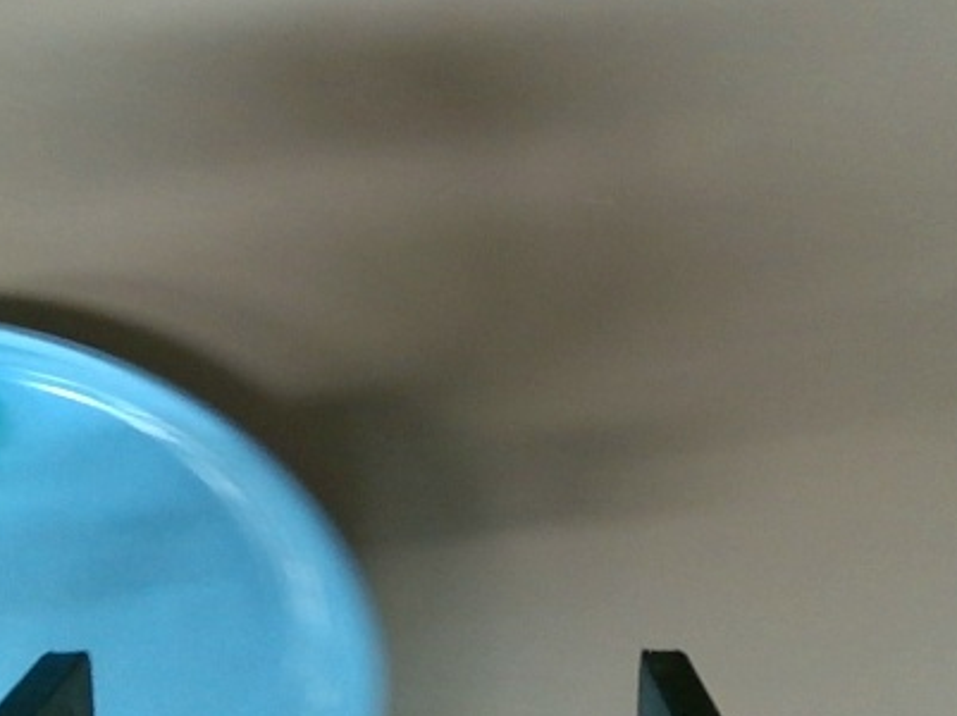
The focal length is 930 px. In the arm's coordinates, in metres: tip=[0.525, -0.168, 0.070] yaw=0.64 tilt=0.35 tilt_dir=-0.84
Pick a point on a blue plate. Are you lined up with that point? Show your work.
Blue plate: pixel (134, 573)
Going straight down, the gripper lands at: (375, 438)
Gap right in the picture ≈ -0.063 m
Gap up in the picture ≈ -0.035 m
Picture right, in the arm's axes = (cos(yaw), sin(yaw)) = (cos(0.64), sin(0.64)) = (0.802, 0.597)
Picture up, in the arm's axes = (-sin(yaw), cos(yaw)) = (-0.597, 0.802)
Move = gap right × picture right + gap up × picture up = -0.063 × (0.802, 0.597) + (-0.035) × (-0.597, 0.802) = (-0.030, -0.066) m
Goal = tip + move = (0.525, -0.168) + (-0.030, -0.066) = (0.495, -0.234) m
Length of the move = √((-0.030)² + (-0.066)²) = 0.072 m
Lined up (within 0.02 m)? 0.072 ≥ 0.02, so no
